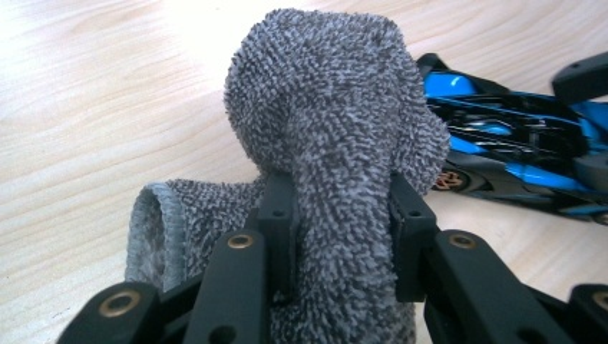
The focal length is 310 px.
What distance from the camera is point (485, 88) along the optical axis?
0.17m

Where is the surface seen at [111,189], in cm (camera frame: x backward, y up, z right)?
(-16.0, -0.9, -10.0)

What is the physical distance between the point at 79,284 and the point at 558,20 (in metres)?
0.37

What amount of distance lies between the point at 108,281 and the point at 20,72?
156mm

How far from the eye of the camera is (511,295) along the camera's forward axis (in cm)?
5.0

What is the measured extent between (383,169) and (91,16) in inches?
10.17

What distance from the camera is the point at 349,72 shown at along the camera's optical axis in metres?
0.08

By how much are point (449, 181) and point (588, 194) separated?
61 millimetres

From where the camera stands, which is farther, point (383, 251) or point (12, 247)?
point (12, 247)

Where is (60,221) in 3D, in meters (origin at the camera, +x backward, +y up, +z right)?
(-0.150, -0.024, -0.118)

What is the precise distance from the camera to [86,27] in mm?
219

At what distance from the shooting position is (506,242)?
156mm

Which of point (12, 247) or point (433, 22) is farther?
point (433, 22)

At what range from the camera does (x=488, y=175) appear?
0.492ft

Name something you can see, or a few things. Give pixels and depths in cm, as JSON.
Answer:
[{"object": "grey terry cloth", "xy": [337, 122], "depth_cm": 7.5}]

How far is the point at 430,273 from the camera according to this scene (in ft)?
0.21

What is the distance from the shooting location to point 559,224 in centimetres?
16.2

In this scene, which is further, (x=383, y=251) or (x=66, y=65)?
(x=66, y=65)
